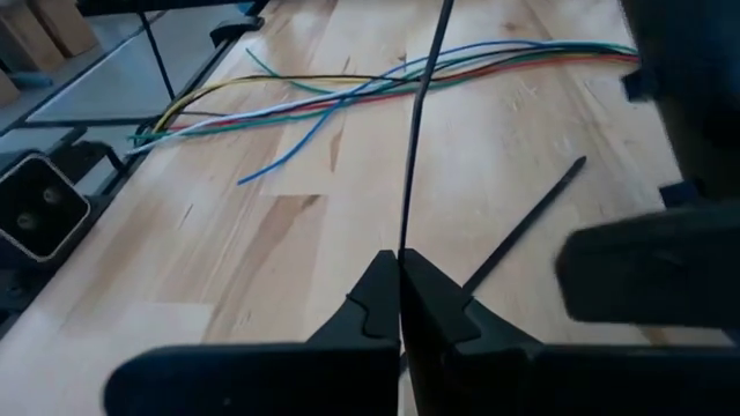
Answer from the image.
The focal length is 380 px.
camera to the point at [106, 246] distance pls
21.0 centimetres.

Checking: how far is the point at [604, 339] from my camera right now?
14.7 centimetres.

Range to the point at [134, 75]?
214.9 centimetres.

